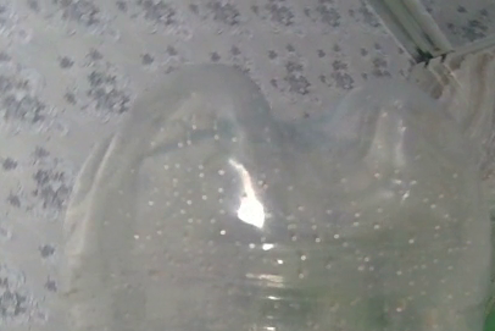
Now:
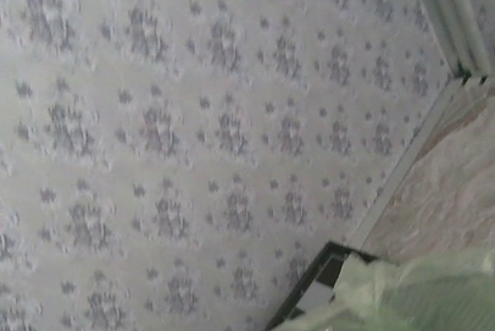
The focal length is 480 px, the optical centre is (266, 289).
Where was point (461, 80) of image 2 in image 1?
[423, 62]
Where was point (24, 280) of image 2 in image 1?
[40, 329]
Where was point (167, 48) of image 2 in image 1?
[129, 99]
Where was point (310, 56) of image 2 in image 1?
[266, 77]
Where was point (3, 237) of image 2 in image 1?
[14, 295]
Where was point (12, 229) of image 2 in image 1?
[21, 286]
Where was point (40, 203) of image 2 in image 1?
[41, 258]
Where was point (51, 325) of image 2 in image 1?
out of view
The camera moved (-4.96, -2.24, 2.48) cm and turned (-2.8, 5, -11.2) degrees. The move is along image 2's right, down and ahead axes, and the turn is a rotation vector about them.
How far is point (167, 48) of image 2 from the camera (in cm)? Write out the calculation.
In image 1: (129, 99)
Lens distortion: small
Corrected for the turn = (129, 99) rotated by (2.8, -5, 11.2) degrees = (123, 37)
Parallax in x = 123 − 167 = -44 px
Pixels from centre = 123 − 266 = -143 px
Depth = (focal length × move right − pixels from centre × move ahead) ÷ parallax = (480 × (-4.96) − (-143) × 2.48) ÷ (-44) = (-2380.8 − (-354.64)) ÷ (-44) = -2026.16 ÷ (-44) = 46.0 cm
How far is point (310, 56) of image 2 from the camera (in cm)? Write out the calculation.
In image 1: (266, 77)
Lens distortion: small
Corrected for the turn = (266, 77) rotated by (2.8, -5, 11.2) degrees = (268, 48)
Parallax in x = 268 − 310 = -42 px
Pixels from centre = 268 − 266 = 2 px
Depth = (focal length × move right − pixels from centre × move ahead) ÷ parallax = (480 × (-4.96) − 2 × 2.48) ÷ (-42) = (-2380.8 − 4.96) ÷ (-42) = -2385.76 ÷ (-42) = 56.8 cm
